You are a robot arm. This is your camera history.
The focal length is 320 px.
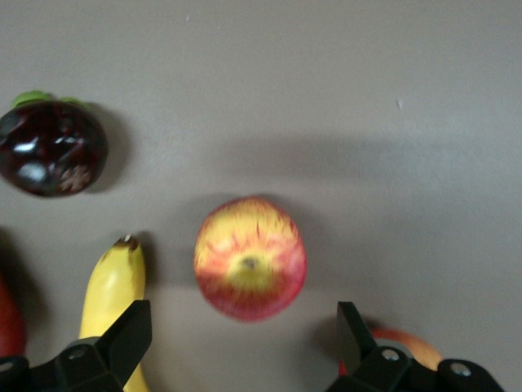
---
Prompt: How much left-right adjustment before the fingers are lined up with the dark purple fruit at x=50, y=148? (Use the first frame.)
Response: left by 0.11 metres

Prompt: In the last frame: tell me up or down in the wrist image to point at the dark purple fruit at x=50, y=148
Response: up

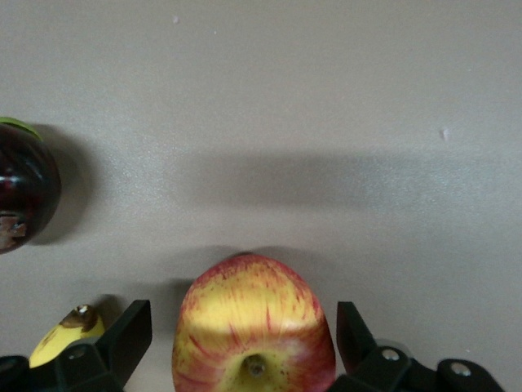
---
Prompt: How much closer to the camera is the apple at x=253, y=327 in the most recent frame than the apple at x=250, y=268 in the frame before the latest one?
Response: 0.06 metres

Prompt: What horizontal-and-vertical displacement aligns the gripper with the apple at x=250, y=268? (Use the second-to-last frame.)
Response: right by 0.00 metres, then up by 0.02 metres

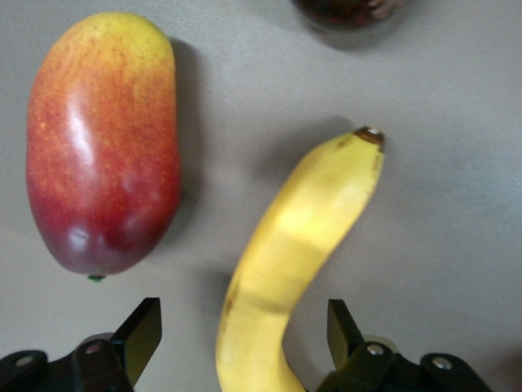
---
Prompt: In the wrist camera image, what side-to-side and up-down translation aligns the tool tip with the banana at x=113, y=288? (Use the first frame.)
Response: left by 0.09 metres, then up by 0.00 metres

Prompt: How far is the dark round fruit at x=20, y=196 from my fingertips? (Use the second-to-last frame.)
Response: around 0.12 metres

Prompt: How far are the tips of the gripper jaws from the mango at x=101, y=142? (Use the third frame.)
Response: around 0.11 metres

